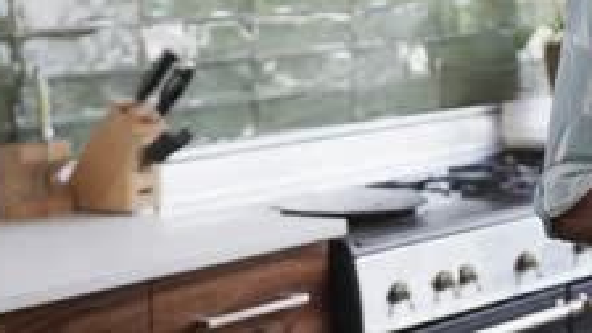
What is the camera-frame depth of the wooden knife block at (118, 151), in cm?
364.1
